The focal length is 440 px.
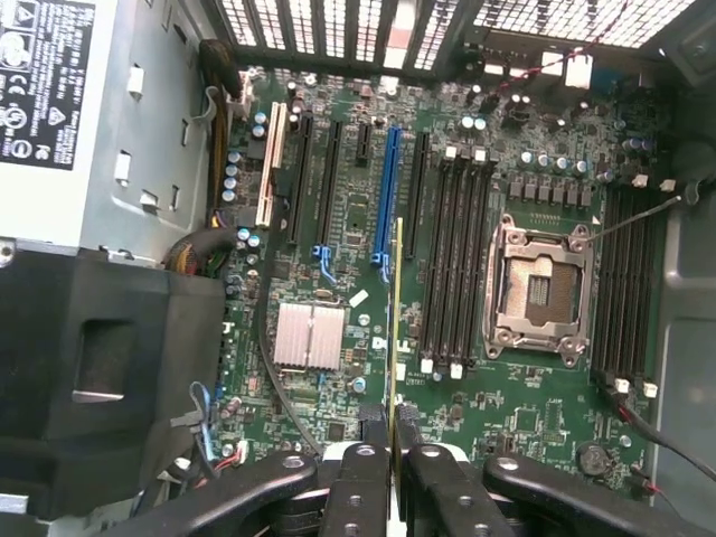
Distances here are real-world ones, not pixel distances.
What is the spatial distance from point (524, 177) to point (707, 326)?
15.2cm

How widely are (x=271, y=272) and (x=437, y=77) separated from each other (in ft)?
0.60

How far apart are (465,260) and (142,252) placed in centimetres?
20.5

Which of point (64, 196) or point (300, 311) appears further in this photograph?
point (300, 311)

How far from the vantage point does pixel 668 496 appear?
11.52 inches

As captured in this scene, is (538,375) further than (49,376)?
Yes

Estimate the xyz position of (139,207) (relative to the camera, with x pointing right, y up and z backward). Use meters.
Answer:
(-0.104, 0.032, -0.209)

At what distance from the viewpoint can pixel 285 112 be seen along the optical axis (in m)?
0.30

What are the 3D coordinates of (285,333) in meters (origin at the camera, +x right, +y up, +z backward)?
(-0.048, -0.040, -0.297)

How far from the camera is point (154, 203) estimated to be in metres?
0.23

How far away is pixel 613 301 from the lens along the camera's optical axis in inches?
12.32

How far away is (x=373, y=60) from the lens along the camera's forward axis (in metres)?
0.30

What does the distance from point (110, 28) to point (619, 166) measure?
1.075ft

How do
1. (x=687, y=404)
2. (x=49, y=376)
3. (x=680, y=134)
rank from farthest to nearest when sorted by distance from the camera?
(x=680, y=134), (x=687, y=404), (x=49, y=376)

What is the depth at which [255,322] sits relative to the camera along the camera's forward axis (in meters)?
0.31

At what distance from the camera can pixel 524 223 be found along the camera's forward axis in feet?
1.04

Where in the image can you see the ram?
[396,313]

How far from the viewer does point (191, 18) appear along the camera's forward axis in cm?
24.1
